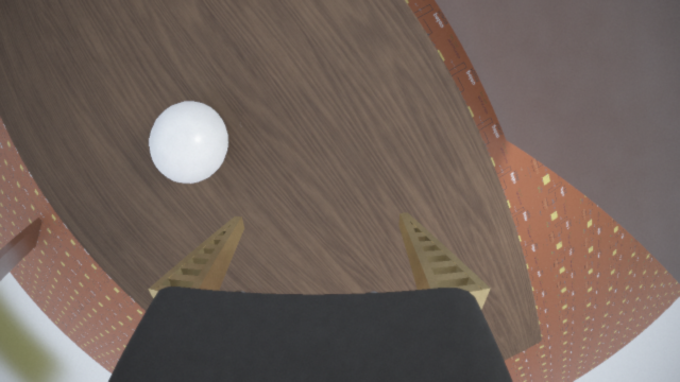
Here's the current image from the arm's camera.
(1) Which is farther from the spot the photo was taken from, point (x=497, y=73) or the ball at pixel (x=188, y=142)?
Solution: point (x=497, y=73)
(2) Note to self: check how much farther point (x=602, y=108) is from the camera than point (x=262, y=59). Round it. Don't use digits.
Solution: fourteen centimetres
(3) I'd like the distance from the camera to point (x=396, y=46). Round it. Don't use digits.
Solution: twenty centimetres
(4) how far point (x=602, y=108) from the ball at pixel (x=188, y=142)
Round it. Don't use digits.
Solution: sixty-two centimetres
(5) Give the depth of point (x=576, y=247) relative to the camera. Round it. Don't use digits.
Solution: one hundred twenty-three centimetres
